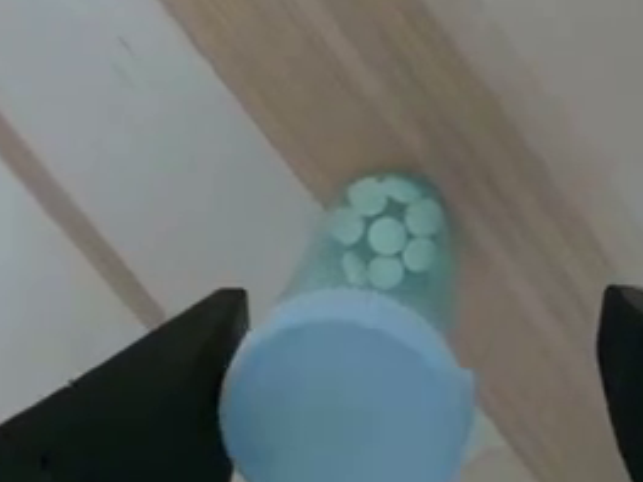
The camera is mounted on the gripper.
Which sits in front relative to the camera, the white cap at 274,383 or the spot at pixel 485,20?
The white cap at 274,383.
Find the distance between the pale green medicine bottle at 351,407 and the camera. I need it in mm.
82 mm.
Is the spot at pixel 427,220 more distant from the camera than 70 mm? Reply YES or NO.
YES.
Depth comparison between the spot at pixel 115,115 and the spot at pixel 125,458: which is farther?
The spot at pixel 115,115.
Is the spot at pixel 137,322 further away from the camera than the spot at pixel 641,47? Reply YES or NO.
YES.
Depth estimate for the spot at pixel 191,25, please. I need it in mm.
131 mm.
